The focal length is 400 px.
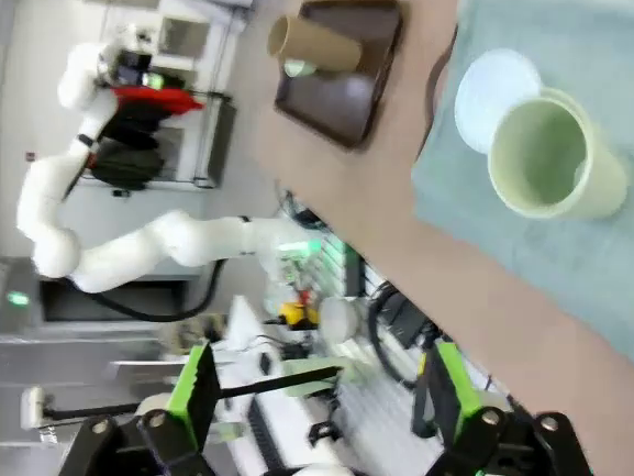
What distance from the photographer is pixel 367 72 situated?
668 millimetres

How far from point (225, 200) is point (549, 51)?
3.762 meters

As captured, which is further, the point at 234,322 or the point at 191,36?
the point at 191,36

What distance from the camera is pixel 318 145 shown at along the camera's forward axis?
0.817m

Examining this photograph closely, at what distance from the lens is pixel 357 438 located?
889mm

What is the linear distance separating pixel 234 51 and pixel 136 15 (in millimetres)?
1155

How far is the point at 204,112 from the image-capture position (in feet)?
13.452

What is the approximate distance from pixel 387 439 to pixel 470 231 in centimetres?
56.6

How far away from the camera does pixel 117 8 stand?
316.1 centimetres

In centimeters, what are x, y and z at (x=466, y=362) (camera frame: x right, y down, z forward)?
(26.4, 21.8, 64.4)

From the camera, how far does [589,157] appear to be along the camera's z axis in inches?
8.30

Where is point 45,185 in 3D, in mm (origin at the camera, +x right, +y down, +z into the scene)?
(-621, -125, 758)

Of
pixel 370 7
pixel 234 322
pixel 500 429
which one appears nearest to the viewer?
pixel 500 429

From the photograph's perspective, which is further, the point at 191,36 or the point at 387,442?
the point at 191,36

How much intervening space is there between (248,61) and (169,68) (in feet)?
2.915

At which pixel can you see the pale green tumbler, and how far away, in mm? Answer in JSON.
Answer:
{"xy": [548, 162], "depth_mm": 320}

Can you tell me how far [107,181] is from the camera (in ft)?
12.758

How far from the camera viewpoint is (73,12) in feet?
9.726
